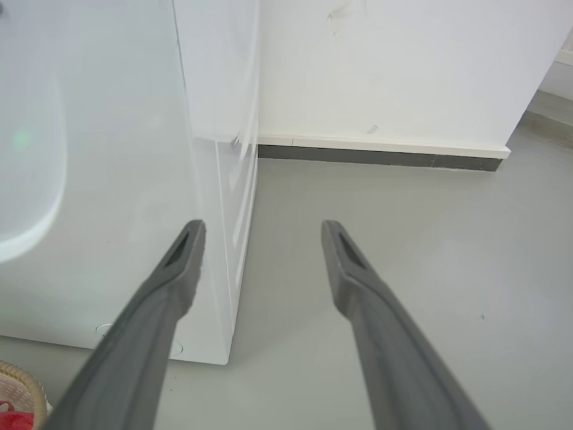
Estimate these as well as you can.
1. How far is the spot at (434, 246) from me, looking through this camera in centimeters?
66.9 cm.
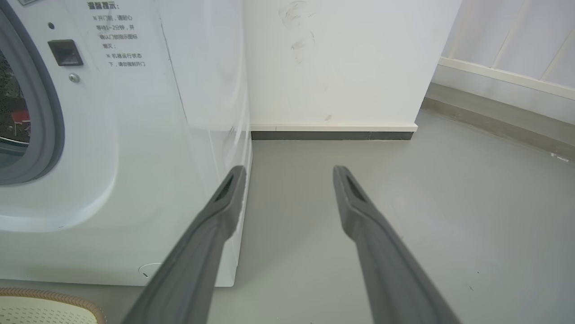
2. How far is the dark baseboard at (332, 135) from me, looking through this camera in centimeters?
94.0 cm.
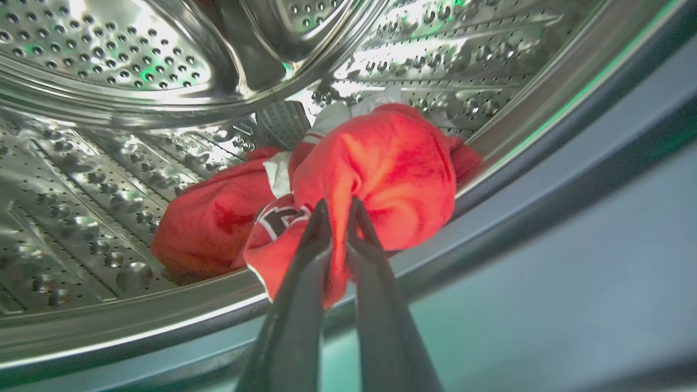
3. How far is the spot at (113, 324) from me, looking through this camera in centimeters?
13.2 cm.
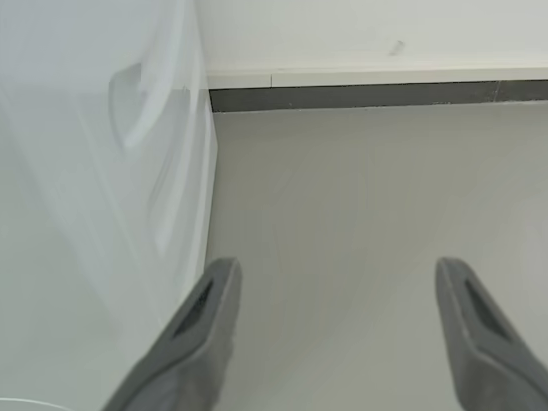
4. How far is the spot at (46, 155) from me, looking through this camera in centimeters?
23.5 cm.
